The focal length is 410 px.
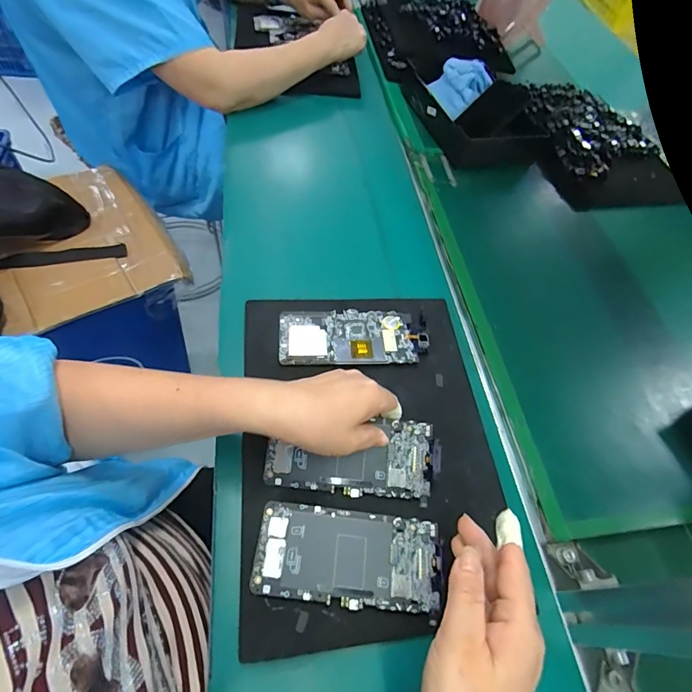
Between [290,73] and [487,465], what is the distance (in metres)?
0.71

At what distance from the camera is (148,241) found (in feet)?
2.37

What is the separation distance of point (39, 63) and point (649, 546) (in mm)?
1153

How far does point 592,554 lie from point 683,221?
0.66 m

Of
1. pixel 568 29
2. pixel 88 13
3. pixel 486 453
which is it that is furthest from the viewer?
pixel 568 29

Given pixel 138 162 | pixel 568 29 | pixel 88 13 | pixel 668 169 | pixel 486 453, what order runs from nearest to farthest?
pixel 486 453 < pixel 88 13 < pixel 668 169 < pixel 138 162 < pixel 568 29

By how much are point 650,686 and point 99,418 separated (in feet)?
1.71

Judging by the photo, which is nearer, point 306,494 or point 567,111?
point 306,494

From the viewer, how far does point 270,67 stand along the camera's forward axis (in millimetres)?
706

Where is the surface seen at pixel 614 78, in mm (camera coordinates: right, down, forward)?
(812, -808, 1252)

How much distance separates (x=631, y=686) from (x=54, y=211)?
0.96m

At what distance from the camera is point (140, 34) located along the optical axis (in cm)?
63.9

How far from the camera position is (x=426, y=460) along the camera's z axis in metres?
0.40

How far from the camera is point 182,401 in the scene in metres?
0.33

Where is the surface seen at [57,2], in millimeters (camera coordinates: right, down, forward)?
(-429, -512, 616)

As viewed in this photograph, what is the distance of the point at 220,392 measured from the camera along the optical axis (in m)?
0.34

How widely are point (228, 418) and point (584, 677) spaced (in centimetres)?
36.1

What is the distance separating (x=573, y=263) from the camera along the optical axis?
81.2 centimetres

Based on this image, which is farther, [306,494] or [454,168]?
[454,168]

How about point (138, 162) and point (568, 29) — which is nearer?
point (138, 162)

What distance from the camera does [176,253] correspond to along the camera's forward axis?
72.2cm

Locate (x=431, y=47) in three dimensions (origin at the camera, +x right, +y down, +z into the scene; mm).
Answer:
(164, -576, 797)

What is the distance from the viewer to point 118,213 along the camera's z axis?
0.76 m
